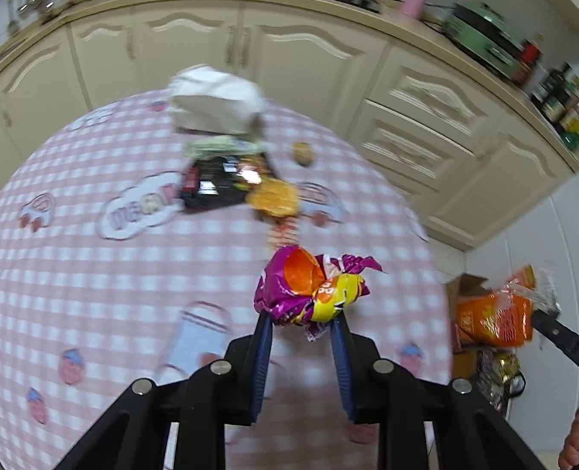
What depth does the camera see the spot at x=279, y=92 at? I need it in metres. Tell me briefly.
I'd say 0.749 m.
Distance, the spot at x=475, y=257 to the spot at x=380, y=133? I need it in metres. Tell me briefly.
roughly 0.819 m
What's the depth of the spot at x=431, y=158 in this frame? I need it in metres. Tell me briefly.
I'd say 0.777 m.
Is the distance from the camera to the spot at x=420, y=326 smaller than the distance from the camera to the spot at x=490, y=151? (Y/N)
Y
